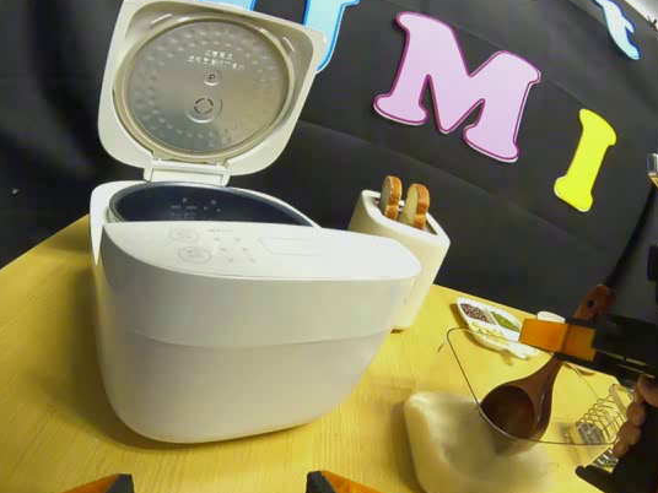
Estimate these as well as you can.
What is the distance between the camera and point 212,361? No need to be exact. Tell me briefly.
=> Roughly 8 inches from the viewpoint.
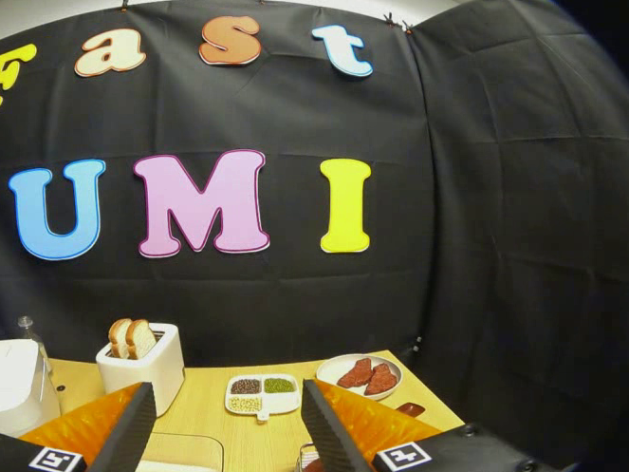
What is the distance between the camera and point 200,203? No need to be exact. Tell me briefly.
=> Roughly 30 inches from the viewpoint.
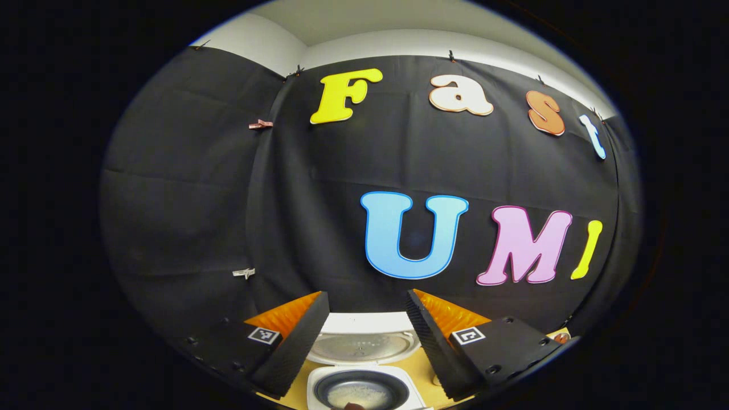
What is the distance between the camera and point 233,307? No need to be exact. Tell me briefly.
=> Roughly 20 inches from the viewpoint.
